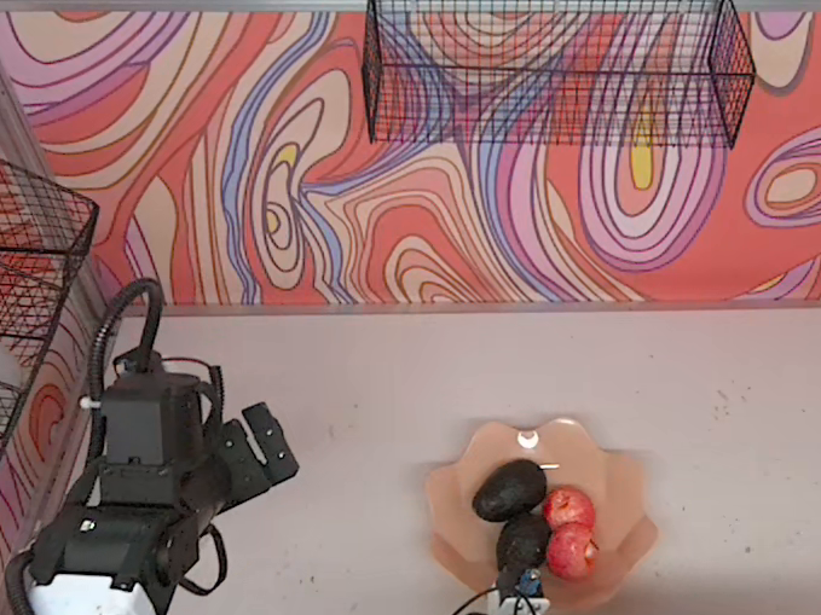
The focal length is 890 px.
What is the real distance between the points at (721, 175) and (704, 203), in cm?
4.3
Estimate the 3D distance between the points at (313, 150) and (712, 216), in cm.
52.6
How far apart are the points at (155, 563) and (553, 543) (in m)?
0.487
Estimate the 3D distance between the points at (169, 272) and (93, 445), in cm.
68.1
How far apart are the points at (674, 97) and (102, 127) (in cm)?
67.8
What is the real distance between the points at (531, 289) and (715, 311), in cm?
26.4
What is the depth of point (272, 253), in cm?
120.2
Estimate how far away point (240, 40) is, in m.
0.983
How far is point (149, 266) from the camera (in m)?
1.217
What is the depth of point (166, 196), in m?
1.127
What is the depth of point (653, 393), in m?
1.156
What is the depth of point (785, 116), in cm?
105.8
